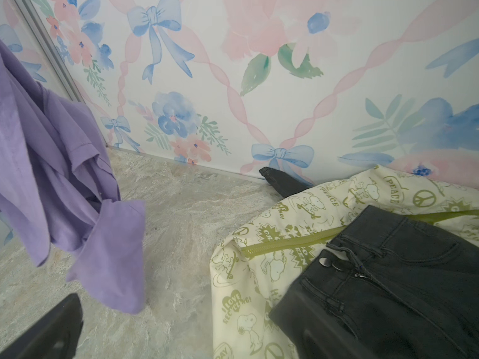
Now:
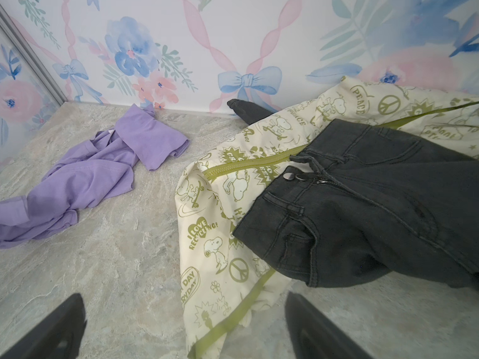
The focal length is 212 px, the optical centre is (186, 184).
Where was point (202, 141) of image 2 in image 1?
[233, 204]
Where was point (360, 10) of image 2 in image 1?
[391, 114]
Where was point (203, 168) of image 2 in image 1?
[241, 244]
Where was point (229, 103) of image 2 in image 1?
[261, 170]
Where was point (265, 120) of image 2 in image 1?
[298, 196]
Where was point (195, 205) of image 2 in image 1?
[230, 277]
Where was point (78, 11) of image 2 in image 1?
[133, 82]
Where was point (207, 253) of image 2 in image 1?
[241, 330]
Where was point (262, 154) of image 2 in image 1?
[297, 234]
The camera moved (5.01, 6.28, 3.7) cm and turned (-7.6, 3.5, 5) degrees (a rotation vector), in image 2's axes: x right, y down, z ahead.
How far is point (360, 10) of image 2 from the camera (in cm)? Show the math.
In image 1: (391, 114)
Lens distortion: small, but non-square pixels can throw off triangulation
Estimated depth ≈ 33.3 cm
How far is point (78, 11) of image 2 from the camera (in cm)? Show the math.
In image 1: (133, 82)
Lens distortion: small, but non-square pixels can throw off triangulation
Estimated depth ≈ 51.6 cm
